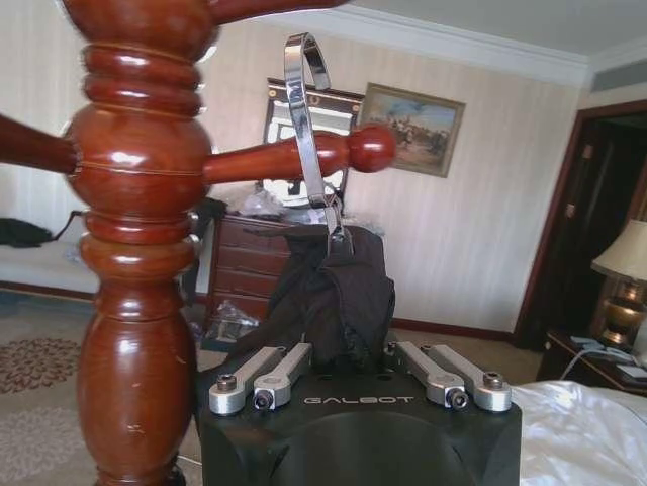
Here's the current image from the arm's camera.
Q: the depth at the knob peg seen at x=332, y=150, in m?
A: About 0.2m
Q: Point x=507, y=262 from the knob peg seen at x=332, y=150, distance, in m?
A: About 3.8m
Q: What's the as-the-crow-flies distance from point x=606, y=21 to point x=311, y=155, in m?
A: About 3.3m
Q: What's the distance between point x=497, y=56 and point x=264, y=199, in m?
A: About 2.2m
